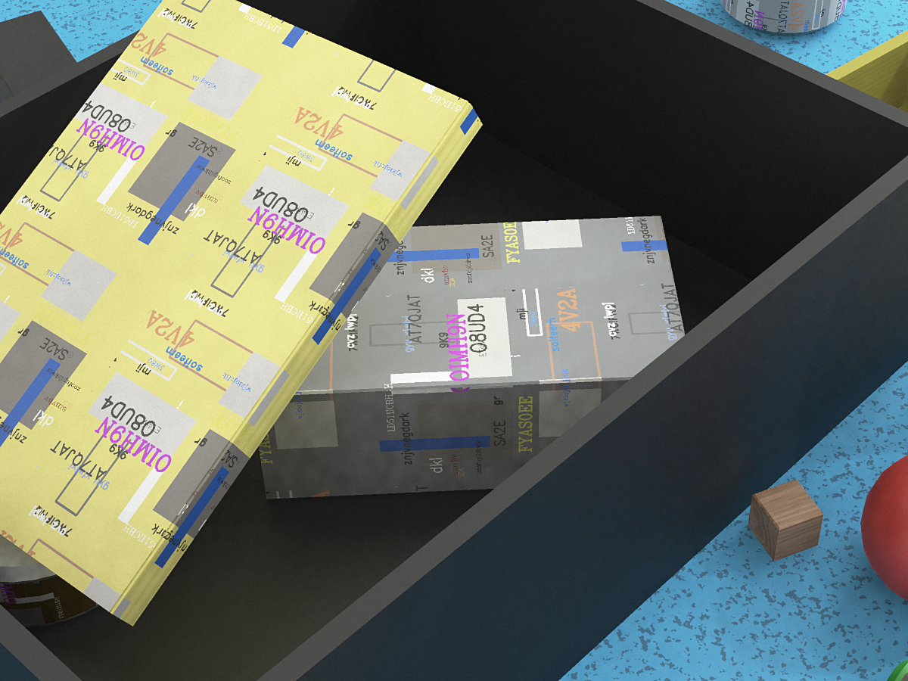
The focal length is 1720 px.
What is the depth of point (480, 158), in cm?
86.1
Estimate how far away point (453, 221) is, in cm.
82.6
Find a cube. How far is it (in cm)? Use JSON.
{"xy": [785, 520], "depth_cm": 66.3}
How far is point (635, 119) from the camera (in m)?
0.79
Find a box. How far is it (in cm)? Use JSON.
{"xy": [475, 356], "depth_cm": 67.1}
